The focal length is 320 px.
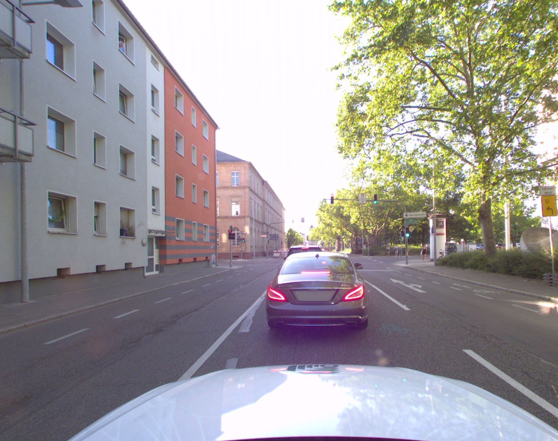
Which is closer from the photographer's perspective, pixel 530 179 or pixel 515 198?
pixel 530 179

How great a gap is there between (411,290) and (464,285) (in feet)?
9.80

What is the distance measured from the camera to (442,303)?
7865 millimetres

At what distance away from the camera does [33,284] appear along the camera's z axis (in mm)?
10496

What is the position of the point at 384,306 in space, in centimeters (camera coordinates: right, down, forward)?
(270, 215, 763)

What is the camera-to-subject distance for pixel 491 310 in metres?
6.93

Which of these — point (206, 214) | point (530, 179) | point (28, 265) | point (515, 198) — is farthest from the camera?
point (206, 214)

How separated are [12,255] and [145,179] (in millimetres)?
8076

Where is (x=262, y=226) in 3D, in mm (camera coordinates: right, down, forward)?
(-2590, 1240, 57185)

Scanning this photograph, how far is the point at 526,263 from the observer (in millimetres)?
11867

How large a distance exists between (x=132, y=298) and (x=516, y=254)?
1543 cm

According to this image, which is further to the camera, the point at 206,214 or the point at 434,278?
the point at 206,214

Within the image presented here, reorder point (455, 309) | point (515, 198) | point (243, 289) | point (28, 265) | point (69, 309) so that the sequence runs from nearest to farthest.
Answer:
point (455, 309)
point (69, 309)
point (28, 265)
point (243, 289)
point (515, 198)

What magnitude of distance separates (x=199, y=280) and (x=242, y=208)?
29.6 meters

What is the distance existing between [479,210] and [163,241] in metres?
17.8

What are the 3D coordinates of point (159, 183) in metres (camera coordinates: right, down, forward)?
(-6.60, -2.00, 18.65)

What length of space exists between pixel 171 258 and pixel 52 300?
932cm

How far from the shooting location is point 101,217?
1385 cm

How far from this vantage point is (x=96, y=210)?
45.0ft

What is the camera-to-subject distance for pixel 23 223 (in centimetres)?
990

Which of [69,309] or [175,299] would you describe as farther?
[175,299]

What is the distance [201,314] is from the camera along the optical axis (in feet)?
25.2

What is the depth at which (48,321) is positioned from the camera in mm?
7762
